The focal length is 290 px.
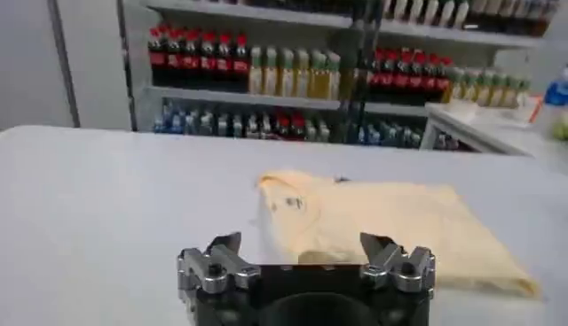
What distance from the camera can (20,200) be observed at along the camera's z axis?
367 millimetres

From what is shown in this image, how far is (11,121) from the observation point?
188.3 centimetres

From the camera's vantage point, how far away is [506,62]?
163.9cm

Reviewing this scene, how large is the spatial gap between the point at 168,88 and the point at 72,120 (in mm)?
1071

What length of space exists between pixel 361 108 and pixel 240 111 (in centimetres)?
63.5

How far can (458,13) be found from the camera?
1327 millimetres

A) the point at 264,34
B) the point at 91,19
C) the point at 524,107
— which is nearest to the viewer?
the point at 524,107

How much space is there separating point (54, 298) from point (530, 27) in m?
1.956

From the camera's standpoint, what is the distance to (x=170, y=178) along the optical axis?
1.500 ft

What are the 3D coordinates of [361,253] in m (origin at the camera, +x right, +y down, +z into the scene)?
(0.090, 0.102, 0.345)

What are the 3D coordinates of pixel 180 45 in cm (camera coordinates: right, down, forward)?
(-44.8, -52.3, 125.3)

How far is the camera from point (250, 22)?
1.477m

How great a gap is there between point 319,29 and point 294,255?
4.846ft

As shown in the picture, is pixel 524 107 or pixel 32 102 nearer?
pixel 524 107

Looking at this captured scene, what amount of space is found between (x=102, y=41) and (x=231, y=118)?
3.201ft

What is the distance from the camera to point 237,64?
4.271 feet

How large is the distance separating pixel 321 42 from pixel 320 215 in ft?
4.582

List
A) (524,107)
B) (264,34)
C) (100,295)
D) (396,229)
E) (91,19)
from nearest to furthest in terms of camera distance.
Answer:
1. (100,295)
2. (396,229)
3. (524,107)
4. (264,34)
5. (91,19)

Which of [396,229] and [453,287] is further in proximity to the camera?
[396,229]

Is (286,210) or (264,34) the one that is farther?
(264,34)

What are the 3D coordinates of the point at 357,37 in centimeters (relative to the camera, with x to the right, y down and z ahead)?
(30.6, -54.8, 123.3)

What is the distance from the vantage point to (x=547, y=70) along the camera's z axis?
4.656 feet

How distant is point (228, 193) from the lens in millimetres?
437
